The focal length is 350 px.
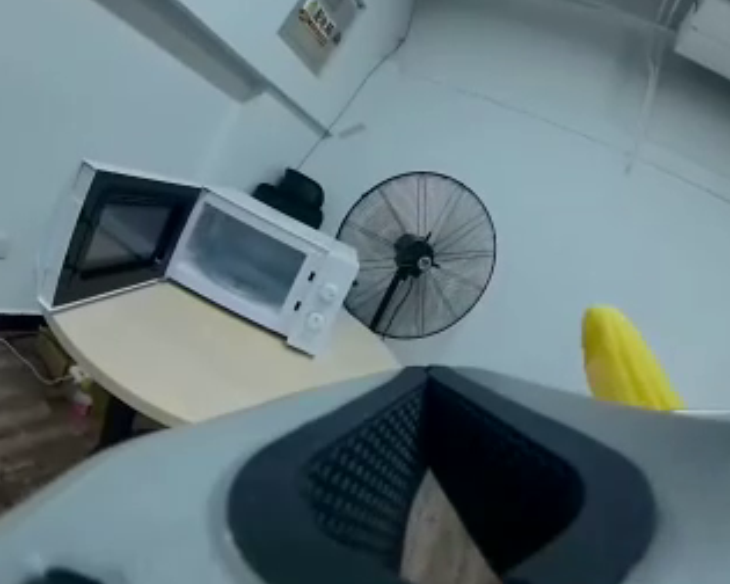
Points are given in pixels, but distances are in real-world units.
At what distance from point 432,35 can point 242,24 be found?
145.5 centimetres

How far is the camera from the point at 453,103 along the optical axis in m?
1.965

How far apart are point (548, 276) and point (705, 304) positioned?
1021 millimetres

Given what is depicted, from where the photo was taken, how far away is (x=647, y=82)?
1.504 m

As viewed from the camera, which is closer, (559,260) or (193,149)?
(193,149)

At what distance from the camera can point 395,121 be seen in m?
2.095

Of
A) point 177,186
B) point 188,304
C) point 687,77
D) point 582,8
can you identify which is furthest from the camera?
point 582,8

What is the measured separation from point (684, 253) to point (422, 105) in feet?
6.282

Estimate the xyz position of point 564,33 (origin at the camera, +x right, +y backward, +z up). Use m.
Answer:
(1.325, -1.667, 1.689)

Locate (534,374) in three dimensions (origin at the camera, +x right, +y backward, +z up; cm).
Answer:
(94.4, -189.4, -50.7)

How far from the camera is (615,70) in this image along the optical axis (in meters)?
1.588

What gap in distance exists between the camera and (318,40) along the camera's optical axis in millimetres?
1614

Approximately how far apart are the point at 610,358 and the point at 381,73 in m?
2.471

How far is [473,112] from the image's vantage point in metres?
1.925

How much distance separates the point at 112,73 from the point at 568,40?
2.588 m

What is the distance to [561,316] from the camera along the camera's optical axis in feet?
5.991

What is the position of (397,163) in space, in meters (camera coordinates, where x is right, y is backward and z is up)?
(0.196, -2.099, 0.811)

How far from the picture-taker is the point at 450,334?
6.648ft

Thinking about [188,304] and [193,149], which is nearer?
[188,304]

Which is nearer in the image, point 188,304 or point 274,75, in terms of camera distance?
point 188,304

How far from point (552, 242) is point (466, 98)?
107.5 cm

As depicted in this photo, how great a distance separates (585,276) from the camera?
1.771 m

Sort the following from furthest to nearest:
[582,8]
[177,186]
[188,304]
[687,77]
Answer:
[582,8], [687,77], [188,304], [177,186]
